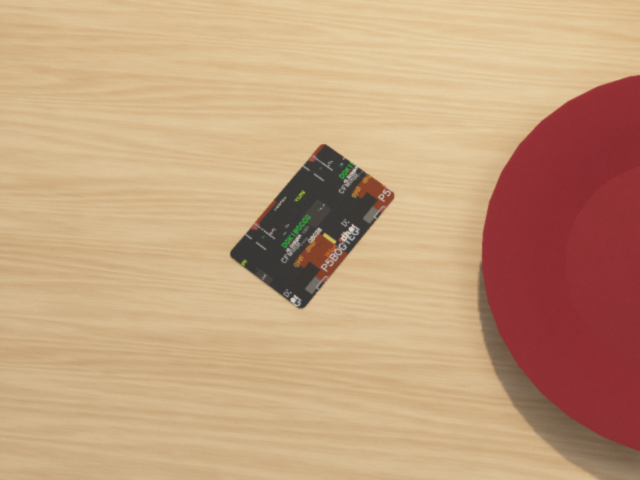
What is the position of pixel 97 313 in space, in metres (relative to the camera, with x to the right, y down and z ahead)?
(-0.124, 0.041, 0.750)

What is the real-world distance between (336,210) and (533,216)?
0.362 feet

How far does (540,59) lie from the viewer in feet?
2.56

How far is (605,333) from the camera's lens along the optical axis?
2.363ft

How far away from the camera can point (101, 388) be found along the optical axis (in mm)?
736

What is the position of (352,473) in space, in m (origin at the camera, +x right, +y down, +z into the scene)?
(0.017, 0.124, 0.710)

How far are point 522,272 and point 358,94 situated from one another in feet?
0.48

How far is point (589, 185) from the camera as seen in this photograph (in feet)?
2.45

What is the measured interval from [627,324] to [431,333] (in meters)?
0.10

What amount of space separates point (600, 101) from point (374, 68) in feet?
0.43

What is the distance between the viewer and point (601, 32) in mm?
783

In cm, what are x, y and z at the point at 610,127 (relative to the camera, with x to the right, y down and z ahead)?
(16.2, -6.3, 74.8)

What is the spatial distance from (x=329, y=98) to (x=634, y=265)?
199 mm

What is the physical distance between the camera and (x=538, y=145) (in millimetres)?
741

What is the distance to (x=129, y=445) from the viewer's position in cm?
72.4

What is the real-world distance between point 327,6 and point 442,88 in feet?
0.29

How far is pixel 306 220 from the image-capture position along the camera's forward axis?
0.76 m

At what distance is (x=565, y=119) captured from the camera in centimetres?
74.5
